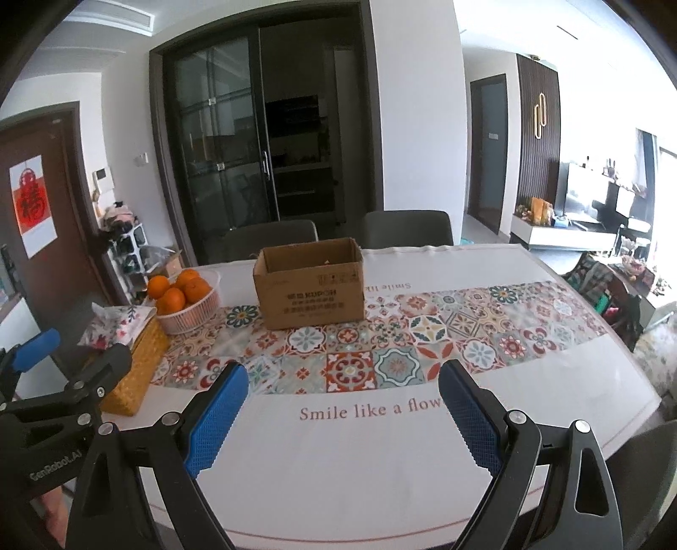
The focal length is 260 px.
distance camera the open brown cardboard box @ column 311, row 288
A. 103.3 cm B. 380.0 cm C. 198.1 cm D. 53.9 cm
D.
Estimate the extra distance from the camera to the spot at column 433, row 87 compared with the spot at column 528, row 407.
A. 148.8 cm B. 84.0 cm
B.
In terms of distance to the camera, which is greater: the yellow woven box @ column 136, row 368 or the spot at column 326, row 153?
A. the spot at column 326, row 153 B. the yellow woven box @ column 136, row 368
A.
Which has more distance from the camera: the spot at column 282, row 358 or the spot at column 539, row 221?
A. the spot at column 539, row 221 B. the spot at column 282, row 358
A.
